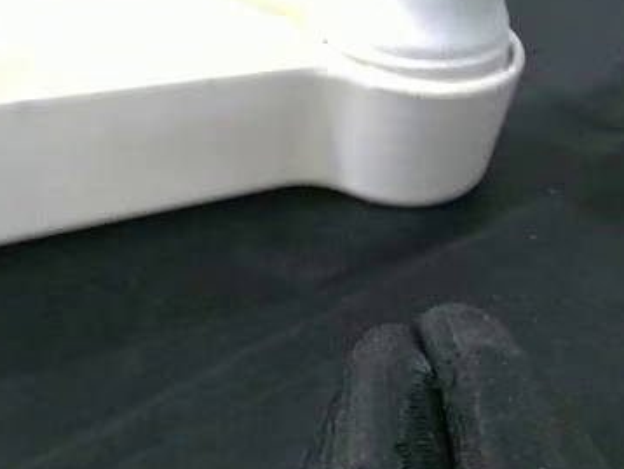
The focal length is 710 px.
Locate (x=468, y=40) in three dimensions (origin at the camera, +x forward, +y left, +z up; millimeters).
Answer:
(174, -38, 47)

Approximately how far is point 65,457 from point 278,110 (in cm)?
9.8

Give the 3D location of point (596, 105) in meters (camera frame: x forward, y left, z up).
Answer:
(0.263, -0.108, 0.049)

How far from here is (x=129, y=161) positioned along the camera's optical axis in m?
0.19

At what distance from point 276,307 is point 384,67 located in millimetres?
66

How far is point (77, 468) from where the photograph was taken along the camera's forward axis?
150 millimetres

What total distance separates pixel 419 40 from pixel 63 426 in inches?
4.70

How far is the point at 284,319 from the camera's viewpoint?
18.1 centimetres

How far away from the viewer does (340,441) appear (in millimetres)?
68

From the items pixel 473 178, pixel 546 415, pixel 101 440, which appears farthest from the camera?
pixel 473 178

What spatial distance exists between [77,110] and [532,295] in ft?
0.41

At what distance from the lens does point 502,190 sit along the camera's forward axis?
0.726 feet

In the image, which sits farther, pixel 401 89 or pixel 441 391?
pixel 401 89

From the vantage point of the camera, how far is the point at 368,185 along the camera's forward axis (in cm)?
20.6

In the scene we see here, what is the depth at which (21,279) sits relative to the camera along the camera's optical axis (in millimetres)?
186

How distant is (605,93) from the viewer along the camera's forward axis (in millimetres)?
270

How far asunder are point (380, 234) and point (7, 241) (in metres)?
0.10

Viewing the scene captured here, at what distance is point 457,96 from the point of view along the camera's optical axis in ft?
0.58

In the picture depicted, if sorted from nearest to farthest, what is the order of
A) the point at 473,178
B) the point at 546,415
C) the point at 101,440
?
the point at 546,415, the point at 101,440, the point at 473,178

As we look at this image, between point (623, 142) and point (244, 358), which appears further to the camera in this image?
point (623, 142)

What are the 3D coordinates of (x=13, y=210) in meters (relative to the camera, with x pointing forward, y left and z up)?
(0.186, 0.074, 0.006)

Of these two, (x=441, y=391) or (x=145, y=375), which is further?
(x=145, y=375)

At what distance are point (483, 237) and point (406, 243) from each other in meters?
0.02
